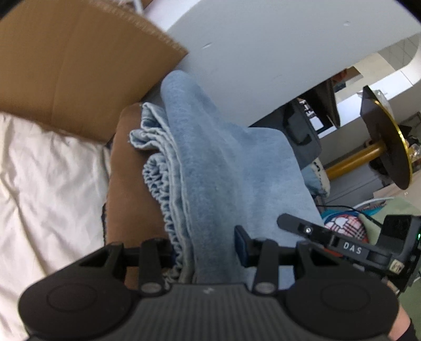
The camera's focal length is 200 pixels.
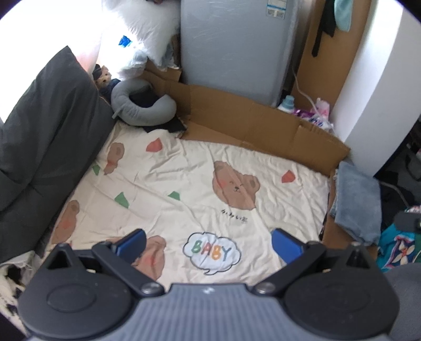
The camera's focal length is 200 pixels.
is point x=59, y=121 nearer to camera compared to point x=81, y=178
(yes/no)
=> Yes
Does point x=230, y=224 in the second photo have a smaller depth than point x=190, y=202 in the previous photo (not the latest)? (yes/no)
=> No
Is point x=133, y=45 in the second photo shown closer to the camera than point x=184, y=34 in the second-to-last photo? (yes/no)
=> No
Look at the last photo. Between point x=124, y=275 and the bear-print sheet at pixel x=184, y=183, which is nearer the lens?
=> Point x=124, y=275
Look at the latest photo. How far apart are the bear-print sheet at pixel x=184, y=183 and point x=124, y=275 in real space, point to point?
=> Approximately 24.1 in
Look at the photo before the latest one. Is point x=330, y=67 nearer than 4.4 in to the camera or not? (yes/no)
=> No
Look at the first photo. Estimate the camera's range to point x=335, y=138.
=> Approximately 63.8 in
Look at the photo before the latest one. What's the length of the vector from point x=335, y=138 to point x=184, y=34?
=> Approximately 78.1 in
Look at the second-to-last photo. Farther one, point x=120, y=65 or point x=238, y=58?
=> Point x=238, y=58
